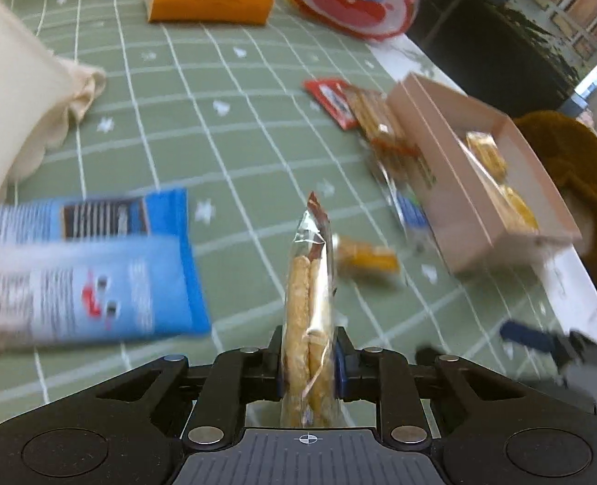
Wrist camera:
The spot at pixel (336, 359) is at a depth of 113 millimetres.
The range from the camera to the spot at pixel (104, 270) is 162 millimetres.
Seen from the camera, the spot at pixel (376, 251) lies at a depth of 237 millimetres.
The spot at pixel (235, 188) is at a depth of 239 millimetres.
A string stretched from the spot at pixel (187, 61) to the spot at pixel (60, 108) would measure 145 millimetres.
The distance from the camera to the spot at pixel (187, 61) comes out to 298 millimetres.
